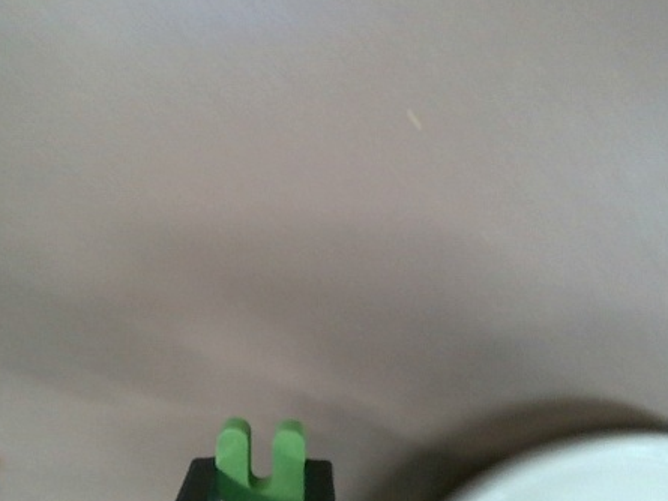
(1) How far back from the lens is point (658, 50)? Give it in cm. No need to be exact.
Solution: 20 cm, roughly.
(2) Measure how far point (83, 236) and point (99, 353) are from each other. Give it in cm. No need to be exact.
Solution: The distance is about 4 cm.
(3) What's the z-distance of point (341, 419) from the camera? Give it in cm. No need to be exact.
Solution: 22 cm, roughly.
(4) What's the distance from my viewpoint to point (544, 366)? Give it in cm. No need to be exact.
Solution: About 23 cm from the camera.
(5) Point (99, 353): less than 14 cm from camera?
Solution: no
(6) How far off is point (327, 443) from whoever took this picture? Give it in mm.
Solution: Around 226 mm.
